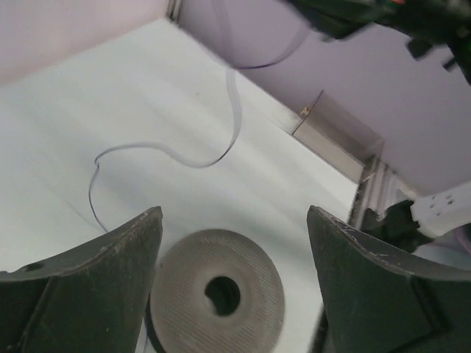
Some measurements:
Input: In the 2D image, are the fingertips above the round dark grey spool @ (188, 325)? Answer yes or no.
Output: Yes.
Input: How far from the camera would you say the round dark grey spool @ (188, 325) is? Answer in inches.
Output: 14 inches.
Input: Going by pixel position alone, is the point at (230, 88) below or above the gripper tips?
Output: Above.
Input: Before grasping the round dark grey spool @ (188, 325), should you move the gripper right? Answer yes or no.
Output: No.
